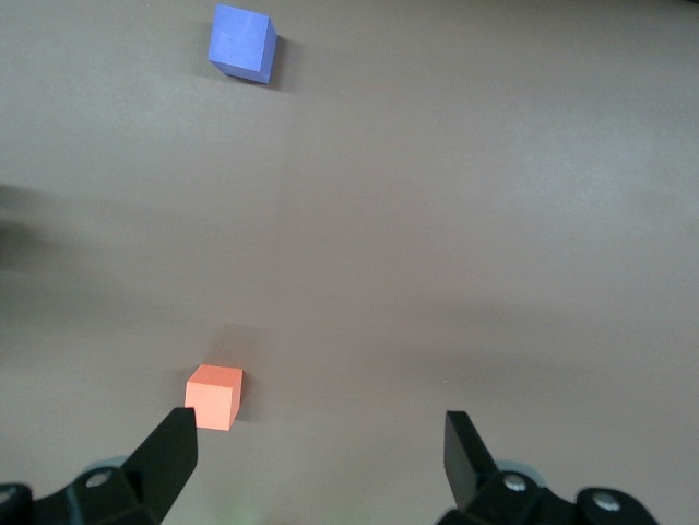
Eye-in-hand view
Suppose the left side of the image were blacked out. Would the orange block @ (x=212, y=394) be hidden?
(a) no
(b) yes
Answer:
b
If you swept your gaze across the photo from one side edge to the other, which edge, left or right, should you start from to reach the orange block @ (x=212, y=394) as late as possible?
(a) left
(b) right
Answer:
b
